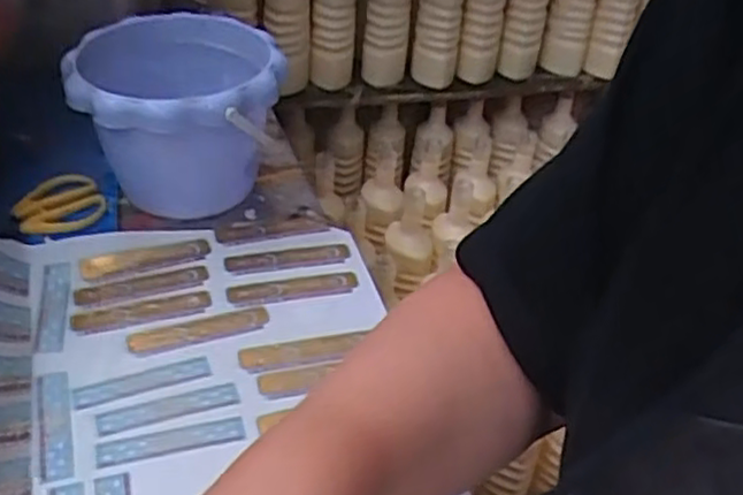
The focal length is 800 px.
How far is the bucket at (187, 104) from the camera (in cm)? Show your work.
Opposite edges: (60, 71), (286, 71)
Real size ≈ 17.1 cm
Size in pixels = 286 − 60 = 226 px
Distance = focal length × real size / size in pixels = 800 × 17.1 / 226 = 60.5 cm
